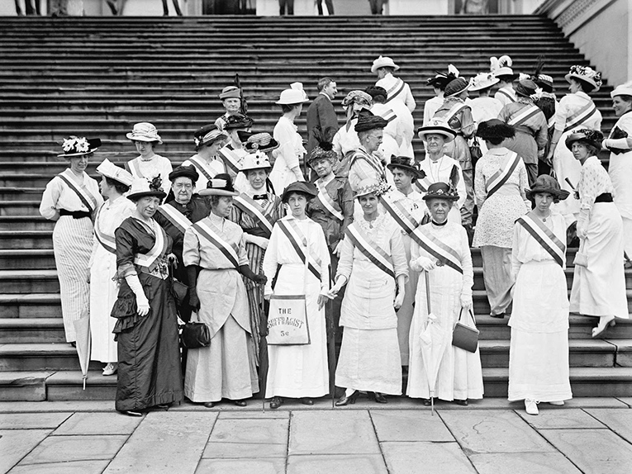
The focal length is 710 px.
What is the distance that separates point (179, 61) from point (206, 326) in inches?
360

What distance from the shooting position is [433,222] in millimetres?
6382

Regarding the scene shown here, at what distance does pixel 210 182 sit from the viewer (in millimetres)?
6376

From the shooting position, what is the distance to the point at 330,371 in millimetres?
6652

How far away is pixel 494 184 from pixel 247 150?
2.66 m

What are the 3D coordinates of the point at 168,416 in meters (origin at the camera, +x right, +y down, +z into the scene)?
(-1.26, 1.53, 6.07)

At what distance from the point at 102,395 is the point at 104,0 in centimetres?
1802

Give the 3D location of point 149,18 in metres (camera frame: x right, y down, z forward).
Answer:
(-3.84, -5.05, 16.44)

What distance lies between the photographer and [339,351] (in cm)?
702

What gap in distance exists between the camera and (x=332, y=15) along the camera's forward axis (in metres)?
16.7

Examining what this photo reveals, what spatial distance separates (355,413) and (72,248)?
10.7 ft

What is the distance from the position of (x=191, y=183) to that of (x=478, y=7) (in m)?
17.6

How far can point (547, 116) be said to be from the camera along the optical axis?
9.55 meters

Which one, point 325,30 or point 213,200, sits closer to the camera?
point 213,200

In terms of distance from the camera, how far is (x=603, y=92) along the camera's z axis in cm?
1271

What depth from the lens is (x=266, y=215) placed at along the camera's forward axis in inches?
269

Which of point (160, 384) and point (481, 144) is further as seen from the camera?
point (481, 144)

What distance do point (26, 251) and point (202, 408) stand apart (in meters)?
3.44

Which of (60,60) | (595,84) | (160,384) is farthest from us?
(60,60)

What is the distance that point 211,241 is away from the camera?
20.6 feet

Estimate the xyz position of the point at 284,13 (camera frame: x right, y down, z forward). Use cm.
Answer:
(-86, -612, 1948)

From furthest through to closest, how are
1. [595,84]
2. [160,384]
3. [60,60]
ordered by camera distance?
[60,60] > [595,84] > [160,384]
